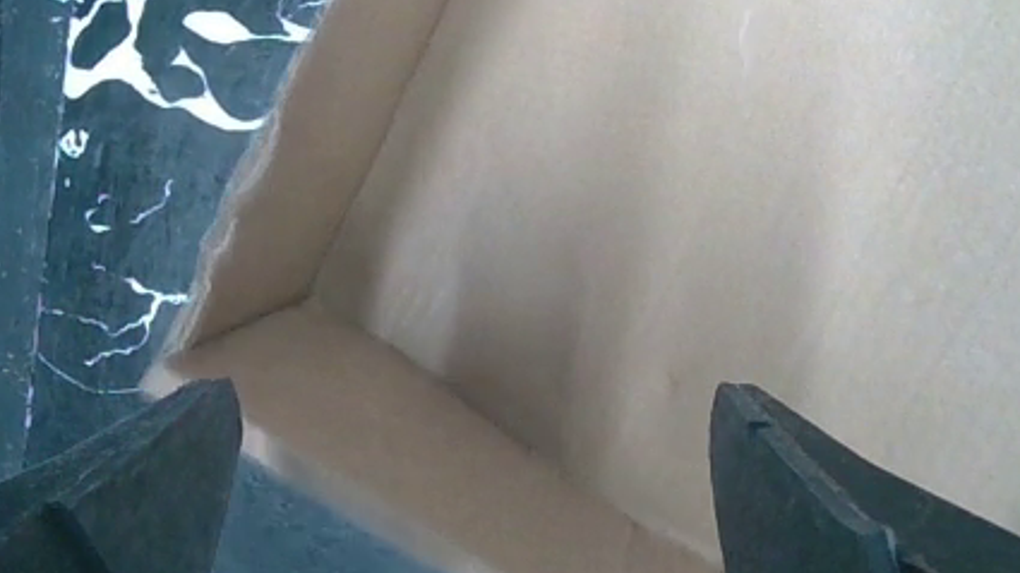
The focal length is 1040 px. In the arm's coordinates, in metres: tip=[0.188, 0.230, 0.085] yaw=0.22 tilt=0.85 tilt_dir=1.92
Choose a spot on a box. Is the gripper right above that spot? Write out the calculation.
Box: at (903, 39)
Spot straight below the gripper: (528, 357)
Error right in the picture: about 0.076 m
Error up in the picture: about 0.063 m
Picture right, in the arm's axes = (cos(yaw), sin(yaw)) = (cos(0.22), sin(0.22)) = (0.976, 0.218)
Picture up, in the arm's axes = (-sin(yaw), cos(yaw)) = (-0.218, 0.976)
Move = error right * picture right + error up * picture up = 0.076 * (0.976, 0.218) + 0.063 * (-0.218, 0.976) = (0.060, 0.078) m
New position = tip + move = (0.188, 0.230) + (0.060, 0.078) = (0.248, 0.308) m
Distance to move = sqrt(0.060^2 + 0.078^2) = 0.098 m
Lined up (within 0.02 m)? 0.098 >= 0.02, so no
